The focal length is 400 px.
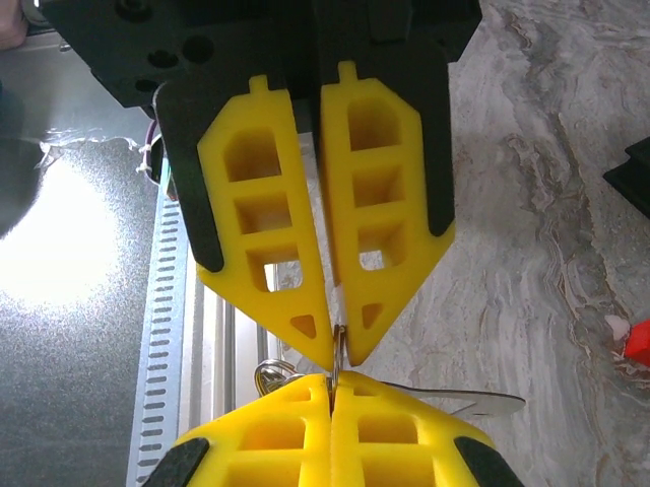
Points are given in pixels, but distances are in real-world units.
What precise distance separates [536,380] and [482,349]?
0.154ft

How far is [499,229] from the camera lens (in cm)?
39.0

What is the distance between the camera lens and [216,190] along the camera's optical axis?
3.09 inches

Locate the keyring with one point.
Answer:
(338, 345)

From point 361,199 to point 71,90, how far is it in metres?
0.61

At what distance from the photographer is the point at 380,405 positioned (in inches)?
2.93

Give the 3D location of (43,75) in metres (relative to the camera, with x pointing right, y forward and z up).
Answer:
(-0.408, 0.565, 0.243)

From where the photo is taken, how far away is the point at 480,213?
0.40 m

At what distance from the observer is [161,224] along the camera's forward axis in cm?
42.8

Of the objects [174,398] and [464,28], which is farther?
[174,398]

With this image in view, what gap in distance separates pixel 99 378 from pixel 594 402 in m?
0.42

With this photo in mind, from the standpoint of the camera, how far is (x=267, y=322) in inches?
3.33

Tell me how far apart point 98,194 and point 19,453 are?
0.26 meters

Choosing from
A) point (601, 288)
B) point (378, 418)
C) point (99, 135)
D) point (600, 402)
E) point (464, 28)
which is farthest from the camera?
point (99, 135)

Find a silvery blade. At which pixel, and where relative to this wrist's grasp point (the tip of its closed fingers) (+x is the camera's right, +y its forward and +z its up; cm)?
[477, 404], offset (12.1, 22.5, -9.4)

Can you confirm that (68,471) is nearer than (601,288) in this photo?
Yes

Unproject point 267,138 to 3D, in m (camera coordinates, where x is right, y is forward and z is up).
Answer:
(-0.012, 0.081, 0.021)

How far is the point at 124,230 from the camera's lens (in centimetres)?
42.9

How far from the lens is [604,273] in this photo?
35.9cm
